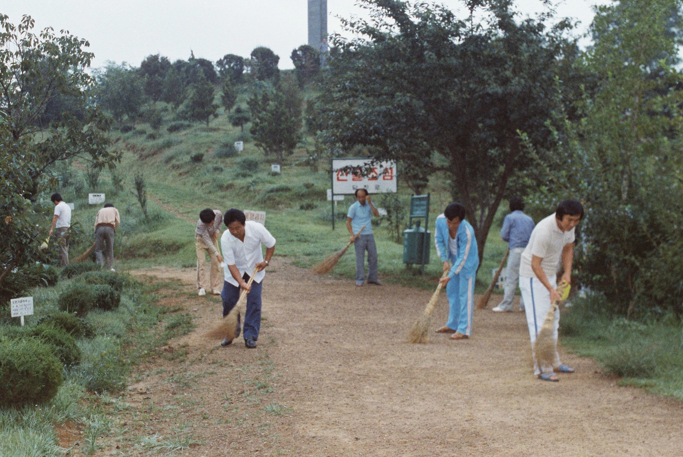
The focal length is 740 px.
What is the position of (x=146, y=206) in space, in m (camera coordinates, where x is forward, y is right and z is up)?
(29.57, -7.83, 0.90)

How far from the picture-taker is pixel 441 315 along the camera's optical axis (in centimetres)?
1181

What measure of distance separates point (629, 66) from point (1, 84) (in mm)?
10418

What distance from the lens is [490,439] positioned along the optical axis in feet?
18.4

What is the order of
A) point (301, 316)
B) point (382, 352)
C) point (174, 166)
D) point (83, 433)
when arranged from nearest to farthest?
point (83, 433), point (382, 352), point (301, 316), point (174, 166)

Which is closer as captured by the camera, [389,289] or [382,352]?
[382,352]

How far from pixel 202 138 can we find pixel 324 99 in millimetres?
37661

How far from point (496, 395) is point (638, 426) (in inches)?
52.6

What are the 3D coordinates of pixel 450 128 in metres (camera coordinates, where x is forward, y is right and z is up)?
(14.37, 2.12, 1.93)

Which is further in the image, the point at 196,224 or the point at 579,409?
the point at 196,224

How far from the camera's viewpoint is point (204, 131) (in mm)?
55540

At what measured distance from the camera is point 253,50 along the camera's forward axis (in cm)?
7359

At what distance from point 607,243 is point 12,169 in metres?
7.60

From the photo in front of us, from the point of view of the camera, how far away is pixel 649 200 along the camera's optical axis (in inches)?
392

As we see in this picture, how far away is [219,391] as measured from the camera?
23.2 feet

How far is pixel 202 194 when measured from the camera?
38.1m

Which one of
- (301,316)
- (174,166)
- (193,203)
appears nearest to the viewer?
(301,316)

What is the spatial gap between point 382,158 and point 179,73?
58.4 metres

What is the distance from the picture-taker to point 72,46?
14.4 m

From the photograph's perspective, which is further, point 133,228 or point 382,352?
point 133,228

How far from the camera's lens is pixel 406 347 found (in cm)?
918

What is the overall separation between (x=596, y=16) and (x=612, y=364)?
6118 millimetres

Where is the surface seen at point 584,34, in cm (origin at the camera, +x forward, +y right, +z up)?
(1619, 531, 424)
